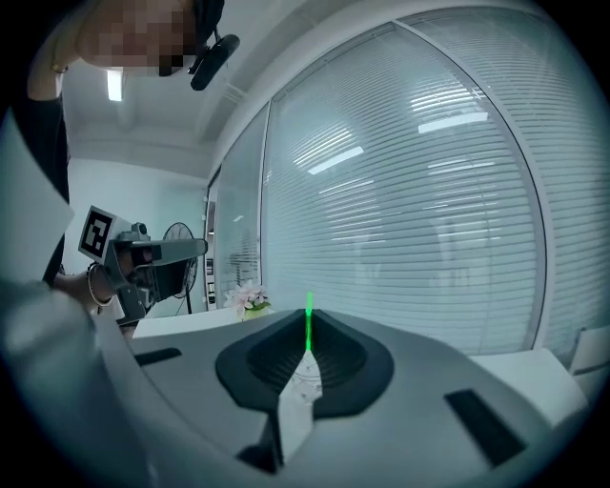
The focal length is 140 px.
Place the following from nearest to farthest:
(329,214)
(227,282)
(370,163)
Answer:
(370,163) → (329,214) → (227,282)

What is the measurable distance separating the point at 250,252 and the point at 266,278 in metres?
0.223

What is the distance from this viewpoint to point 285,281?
2.123 feet

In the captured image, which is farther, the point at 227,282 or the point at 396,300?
the point at 227,282

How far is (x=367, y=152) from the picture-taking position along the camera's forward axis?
41.2cm

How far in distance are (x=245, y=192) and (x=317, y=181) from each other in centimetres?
64.9

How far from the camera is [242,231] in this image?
946 mm

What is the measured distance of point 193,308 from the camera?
1.767m

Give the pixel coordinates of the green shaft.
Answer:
(308,324)

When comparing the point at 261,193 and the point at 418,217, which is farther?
the point at 261,193

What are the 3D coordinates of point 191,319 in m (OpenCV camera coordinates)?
(-0.509, 0.343, 0.484)

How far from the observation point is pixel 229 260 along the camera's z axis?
1103 millimetres

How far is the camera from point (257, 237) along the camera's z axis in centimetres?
79.7

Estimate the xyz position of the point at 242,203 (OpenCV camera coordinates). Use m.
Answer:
(-0.471, -0.277, 0.977)

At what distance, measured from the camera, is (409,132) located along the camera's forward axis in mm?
316

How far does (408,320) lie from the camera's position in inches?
12.61

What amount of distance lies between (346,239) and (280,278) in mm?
377

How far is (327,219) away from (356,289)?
259mm
